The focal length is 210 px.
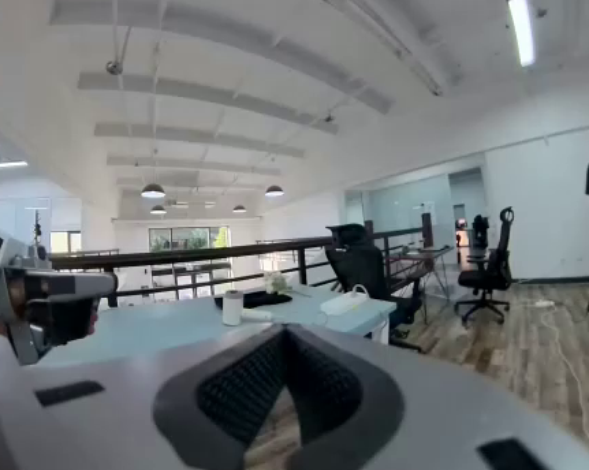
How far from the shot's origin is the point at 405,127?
361.4 cm

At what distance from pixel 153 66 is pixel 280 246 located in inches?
132.79

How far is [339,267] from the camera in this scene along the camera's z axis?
5.051ft

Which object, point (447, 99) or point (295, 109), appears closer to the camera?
point (447, 99)

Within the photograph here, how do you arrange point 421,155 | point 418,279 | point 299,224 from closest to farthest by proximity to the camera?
point 418,279 → point 421,155 → point 299,224

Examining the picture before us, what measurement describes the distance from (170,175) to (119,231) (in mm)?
2278

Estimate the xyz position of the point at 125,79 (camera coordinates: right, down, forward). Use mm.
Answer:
(-2737, -2450, 2191)

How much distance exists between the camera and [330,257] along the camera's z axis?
1582mm

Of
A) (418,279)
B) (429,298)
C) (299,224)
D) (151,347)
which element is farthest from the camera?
(299,224)

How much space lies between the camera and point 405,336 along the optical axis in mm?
1381

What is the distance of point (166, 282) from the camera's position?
6.97m

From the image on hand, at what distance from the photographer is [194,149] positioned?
474.5cm

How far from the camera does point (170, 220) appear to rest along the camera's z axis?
225.17 inches

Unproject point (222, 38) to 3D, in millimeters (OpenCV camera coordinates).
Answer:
(-895, -2413, 1826)

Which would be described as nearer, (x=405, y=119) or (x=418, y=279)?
(x=418, y=279)

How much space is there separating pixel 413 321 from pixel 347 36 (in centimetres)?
342.1

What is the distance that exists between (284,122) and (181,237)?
14.590ft

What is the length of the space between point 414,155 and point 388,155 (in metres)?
0.59

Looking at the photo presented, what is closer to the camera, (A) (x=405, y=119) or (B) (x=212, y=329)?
(B) (x=212, y=329)

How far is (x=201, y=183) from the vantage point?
5.90m

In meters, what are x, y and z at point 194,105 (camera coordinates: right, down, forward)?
(-1.975, -2.530, 3.364)

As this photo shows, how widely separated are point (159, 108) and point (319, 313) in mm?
4591

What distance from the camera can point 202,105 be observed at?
3407mm
